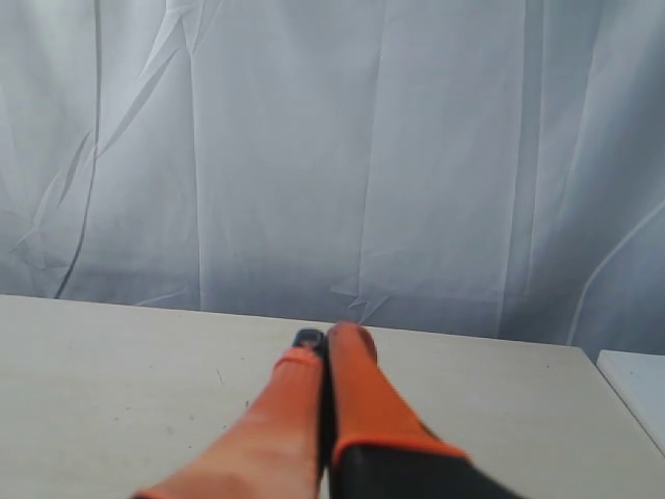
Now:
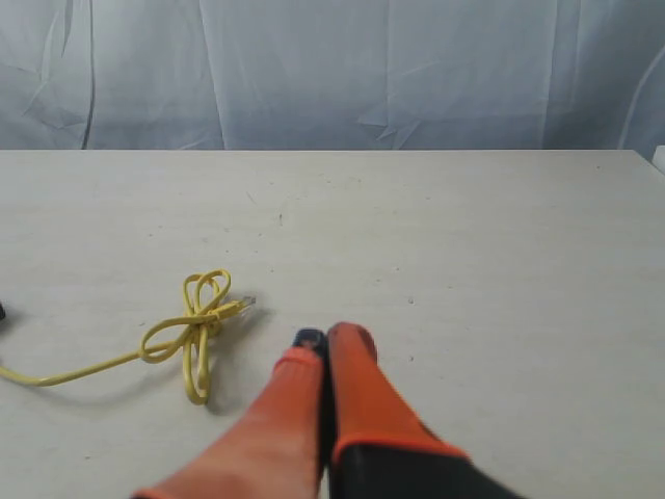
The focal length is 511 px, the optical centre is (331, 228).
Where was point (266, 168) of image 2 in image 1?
[239, 339]
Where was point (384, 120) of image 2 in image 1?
[355, 291]
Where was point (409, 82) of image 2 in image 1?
[380, 261]
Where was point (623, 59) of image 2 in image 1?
[571, 263]
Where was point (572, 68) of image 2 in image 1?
[526, 265]
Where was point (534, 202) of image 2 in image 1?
[489, 405]
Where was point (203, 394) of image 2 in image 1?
out of view
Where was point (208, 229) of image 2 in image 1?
[174, 414]
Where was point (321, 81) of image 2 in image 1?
[300, 252]
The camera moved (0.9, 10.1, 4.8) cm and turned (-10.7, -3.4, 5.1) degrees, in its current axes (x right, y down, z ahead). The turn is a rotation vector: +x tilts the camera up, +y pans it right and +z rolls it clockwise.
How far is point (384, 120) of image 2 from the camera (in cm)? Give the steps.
Same point in image 1: (355, 291)
Lens distortion: small
With the camera's turn undone = (355, 291) rotated by (10.7, 3.4, -5.1) degrees = (387, 192)
Disparity in y = 192 - 120 = 72 px
Pixels from centre = 192 - 228 = -36 px
Depth = (focal length * move down - pixels from centre * move ahead) / disparity = (511 * 10.1 - (-36) * 4.8) / 72 = (5161.1 - (-172.8)) / 72 = 5333.9 / 72 = 74.1 cm
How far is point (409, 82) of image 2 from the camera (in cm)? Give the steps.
Same point in image 1: (380, 261)
Lens distortion: small
With the camera's turn undone = (380, 261) rotated by (10.7, 3.4, -5.1) degrees = (410, 159)
Disparity in y = 159 - 82 = 77 px
Pixels from centre = 159 - 228 = -69 px
Depth = (focal length * move down - pixels from centre * move ahead) / disparity = (511 * 10.1 - (-69) * 4.8) / 77 = (5161.1 - (-331.2)) / 77 = 5492.3 / 77 = 71.3 cm
